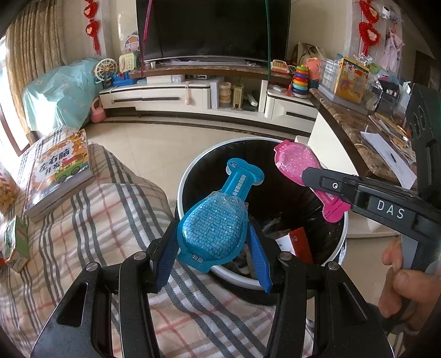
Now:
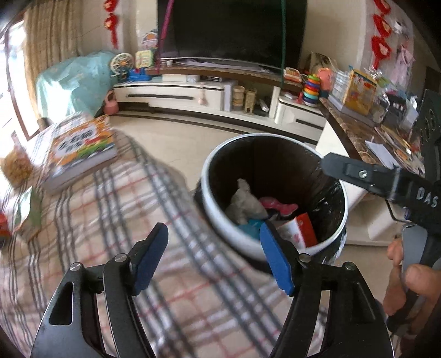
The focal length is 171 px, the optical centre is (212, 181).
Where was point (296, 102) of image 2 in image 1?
[285, 94]
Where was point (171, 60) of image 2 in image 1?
[154, 62]
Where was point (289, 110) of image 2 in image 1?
[278, 103]
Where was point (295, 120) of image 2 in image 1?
[286, 112]
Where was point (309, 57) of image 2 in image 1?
[296, 48]
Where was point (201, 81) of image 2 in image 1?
[186, 80]
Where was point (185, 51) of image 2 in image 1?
[169, 51]
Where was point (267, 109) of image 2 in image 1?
[256, 104]
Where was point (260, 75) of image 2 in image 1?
[246, 69]
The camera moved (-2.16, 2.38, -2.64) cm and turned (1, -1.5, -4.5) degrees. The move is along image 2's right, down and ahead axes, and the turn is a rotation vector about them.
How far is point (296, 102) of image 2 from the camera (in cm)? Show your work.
In image 1: (285, 94)
Lens distortion: too large to triangulate
Estimated depth ≈ 101.4 cm
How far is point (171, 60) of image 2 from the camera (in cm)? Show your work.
In image 1: (154, 62)
Lens distortion: too large to triangulate
Estimated depth ≈ 119.1 cm
